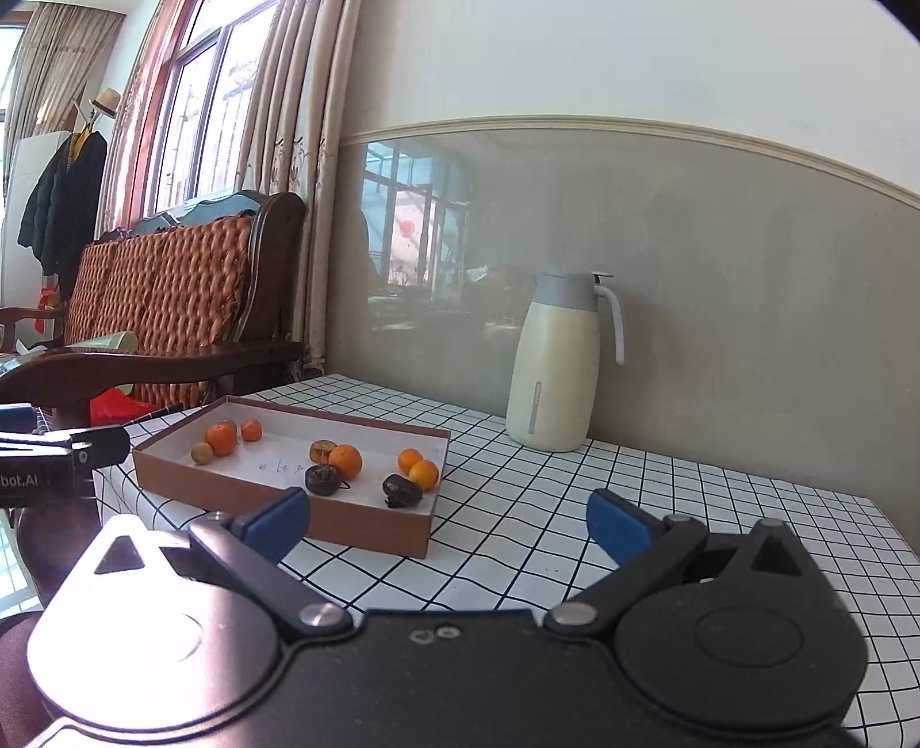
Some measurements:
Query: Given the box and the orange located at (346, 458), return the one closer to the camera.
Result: box
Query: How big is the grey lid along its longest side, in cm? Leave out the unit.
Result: 8.6
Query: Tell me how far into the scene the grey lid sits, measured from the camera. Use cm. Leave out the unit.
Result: 59.0
